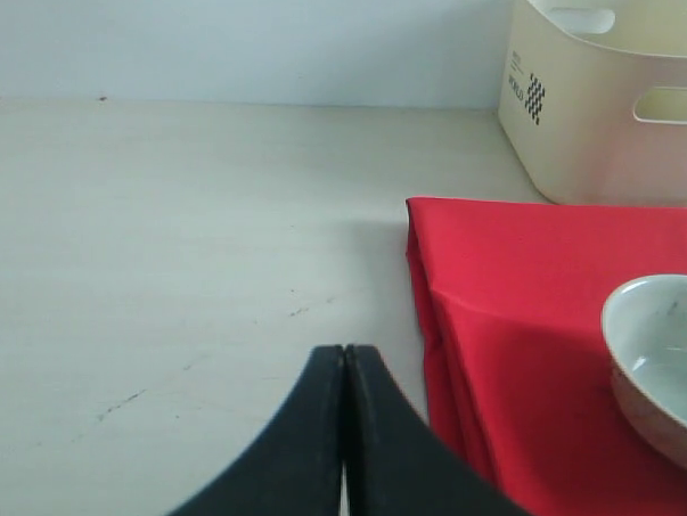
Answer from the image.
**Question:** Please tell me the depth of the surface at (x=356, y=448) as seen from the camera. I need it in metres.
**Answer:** I'd say 0.091 meters.

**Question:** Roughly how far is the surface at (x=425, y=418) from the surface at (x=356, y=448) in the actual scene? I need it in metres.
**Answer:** 0.222 meters or so.

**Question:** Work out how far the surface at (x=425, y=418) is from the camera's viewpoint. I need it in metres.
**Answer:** Roughly 0.302 meters.

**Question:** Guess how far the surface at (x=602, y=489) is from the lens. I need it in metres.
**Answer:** Looks like 0.251 meters.

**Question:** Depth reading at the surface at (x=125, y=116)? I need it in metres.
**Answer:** Around 0.596 meters.

